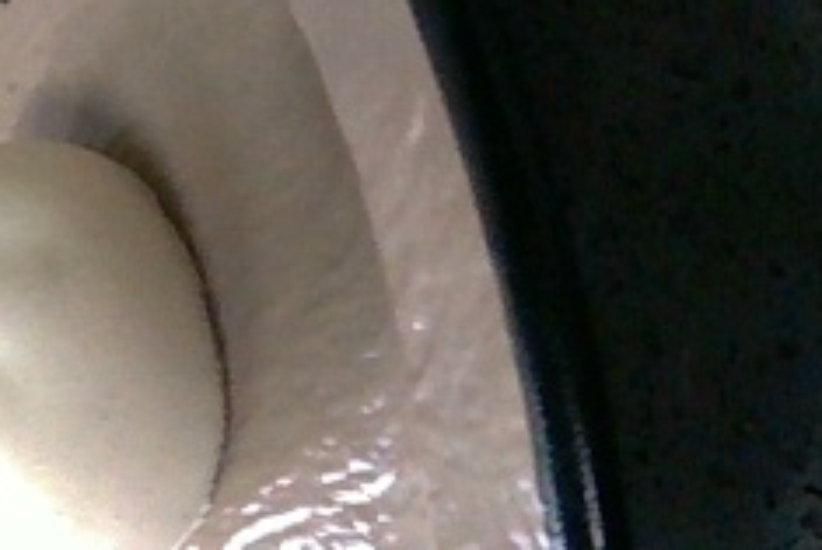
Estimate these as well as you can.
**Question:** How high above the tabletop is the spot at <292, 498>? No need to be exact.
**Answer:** 2 centimetres.

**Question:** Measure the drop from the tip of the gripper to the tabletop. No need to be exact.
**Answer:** 4 centimetres.

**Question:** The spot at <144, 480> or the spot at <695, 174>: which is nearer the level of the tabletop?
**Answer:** The spot at <695, 174>.

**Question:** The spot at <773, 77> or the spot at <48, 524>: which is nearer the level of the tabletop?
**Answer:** The spot at <773, 77>.

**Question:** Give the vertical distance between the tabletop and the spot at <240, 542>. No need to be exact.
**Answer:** 2 centimetres.

